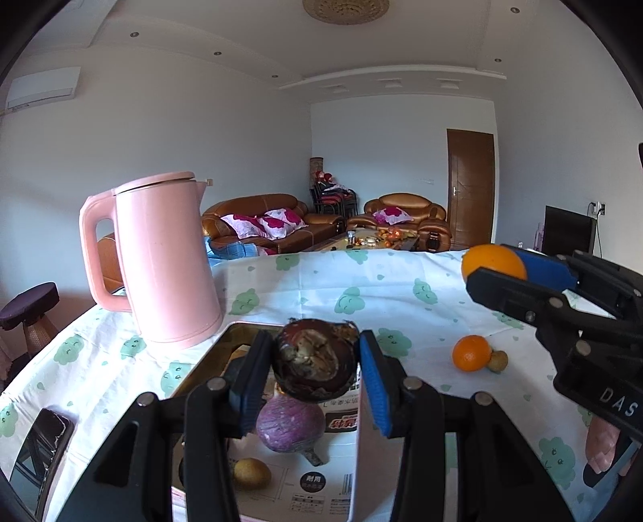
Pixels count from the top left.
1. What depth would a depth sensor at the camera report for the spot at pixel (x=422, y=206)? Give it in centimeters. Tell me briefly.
351.1 cm, roughly.
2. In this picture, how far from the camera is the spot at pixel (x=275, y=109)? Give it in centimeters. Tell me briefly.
336.3 cm, roughly.
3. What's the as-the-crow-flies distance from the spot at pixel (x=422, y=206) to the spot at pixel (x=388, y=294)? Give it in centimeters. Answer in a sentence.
I get 364.7 cm.
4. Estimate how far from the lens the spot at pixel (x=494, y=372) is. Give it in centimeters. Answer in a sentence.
It's about 21.4 cm away.
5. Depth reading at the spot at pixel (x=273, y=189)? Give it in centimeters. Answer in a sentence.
I'd estimate 366.3 cm.
